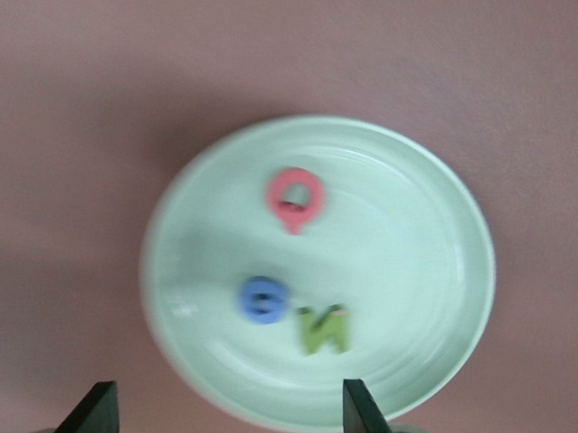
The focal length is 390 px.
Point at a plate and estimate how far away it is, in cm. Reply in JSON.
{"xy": [436, 213], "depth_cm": 22.1}
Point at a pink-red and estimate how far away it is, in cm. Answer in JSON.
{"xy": [294, 198], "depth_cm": 23.1}
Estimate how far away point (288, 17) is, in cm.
20.6
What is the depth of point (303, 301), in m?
0.252
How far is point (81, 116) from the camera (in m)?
0.234
